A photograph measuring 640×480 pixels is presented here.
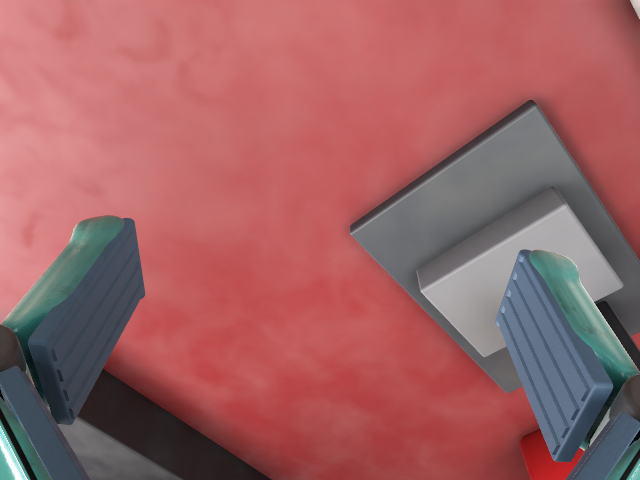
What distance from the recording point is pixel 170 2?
0.243 meters

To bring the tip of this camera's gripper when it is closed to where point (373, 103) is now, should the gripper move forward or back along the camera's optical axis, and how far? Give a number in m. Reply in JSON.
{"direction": "forward", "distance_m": 0.130}

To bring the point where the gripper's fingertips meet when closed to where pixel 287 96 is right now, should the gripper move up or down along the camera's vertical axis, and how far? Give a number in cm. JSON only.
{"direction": "up", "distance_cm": 8.2}

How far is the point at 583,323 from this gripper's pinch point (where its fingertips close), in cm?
6.2

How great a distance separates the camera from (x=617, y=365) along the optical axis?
0.320 ft

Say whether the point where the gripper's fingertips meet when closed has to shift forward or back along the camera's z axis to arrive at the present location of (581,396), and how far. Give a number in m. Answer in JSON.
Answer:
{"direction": "back", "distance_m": 0.040}

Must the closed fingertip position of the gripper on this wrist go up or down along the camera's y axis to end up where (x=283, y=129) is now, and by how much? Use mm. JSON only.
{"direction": "up", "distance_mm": 67}

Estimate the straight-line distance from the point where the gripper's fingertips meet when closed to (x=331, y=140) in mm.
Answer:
155

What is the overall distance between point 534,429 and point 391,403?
0.386 ft

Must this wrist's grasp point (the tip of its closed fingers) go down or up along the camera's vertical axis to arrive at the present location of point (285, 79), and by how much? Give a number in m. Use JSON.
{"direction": "up", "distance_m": 0.089}

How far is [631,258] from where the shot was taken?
0.302 m

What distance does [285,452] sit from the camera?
1.426 ft

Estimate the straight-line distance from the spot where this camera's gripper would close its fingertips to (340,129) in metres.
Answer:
0.154

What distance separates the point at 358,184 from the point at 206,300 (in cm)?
13.2

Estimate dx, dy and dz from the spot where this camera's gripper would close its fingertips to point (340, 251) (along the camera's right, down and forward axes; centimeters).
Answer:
(1.2, -0.1, 18.2)

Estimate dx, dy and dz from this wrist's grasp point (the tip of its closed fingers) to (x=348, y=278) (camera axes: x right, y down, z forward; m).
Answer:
(0.017, 0.017, 0.194)

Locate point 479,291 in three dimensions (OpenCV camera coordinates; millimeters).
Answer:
(90, 29, 291)

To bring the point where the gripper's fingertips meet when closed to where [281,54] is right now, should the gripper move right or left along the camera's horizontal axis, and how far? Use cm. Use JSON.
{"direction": "left", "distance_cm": 2.0}

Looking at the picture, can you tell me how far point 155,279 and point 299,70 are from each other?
0.167 metres

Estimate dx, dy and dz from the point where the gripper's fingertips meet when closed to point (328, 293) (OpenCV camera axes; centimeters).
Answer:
(0.4, 2.7, 20.1)
